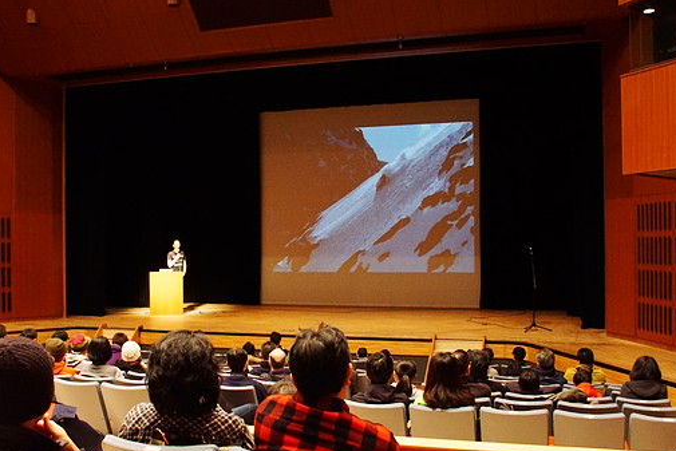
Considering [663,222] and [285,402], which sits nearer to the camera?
[285,402]

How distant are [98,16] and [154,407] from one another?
9165 millimetres

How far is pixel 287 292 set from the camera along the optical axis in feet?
41.9

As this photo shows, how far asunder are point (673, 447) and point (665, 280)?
17.1ft

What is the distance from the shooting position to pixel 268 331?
934 cm

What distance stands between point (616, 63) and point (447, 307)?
4.94 m

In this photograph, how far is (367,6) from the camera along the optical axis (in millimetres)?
9179

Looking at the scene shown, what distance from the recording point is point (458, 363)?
3.60m

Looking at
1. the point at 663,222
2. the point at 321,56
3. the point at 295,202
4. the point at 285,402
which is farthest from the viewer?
the point at 295,202

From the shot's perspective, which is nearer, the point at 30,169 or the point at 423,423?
the point at 423,423

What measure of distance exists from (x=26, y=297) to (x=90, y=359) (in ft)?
23.6

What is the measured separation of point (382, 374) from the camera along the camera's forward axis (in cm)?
408

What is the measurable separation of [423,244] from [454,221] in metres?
0.67

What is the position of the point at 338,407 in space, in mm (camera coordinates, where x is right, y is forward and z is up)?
(-1, 1966, -537)

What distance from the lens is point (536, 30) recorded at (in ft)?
30.6

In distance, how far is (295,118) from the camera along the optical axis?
41.5 feet

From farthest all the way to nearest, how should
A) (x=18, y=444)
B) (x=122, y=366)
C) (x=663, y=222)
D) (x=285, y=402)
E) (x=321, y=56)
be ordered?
(x=321, y=56)
(x=663, y=222)
(x=122, y=366)
(x=285, y=402)
(x=18, y=444)

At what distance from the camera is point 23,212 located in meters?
11.2

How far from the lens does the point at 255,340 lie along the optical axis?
8.97 meters

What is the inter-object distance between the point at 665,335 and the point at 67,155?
387 inches

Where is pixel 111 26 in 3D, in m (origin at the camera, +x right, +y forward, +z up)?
(-3.44, 10.10, 3.03)

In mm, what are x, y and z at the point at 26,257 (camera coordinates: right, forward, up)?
(-5330, 11240, -549)

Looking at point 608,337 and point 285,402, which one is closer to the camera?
point 285,402
